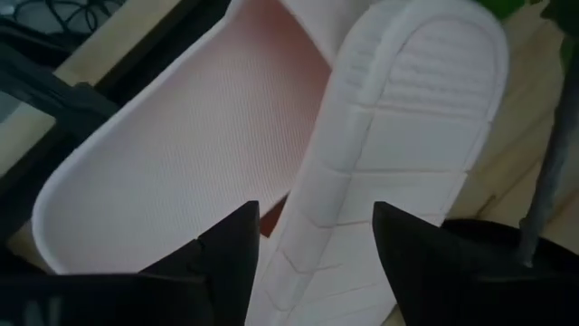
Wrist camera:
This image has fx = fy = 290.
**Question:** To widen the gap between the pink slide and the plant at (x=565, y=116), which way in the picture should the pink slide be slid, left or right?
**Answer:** left

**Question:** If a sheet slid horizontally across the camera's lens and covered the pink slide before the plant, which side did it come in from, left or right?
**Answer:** left

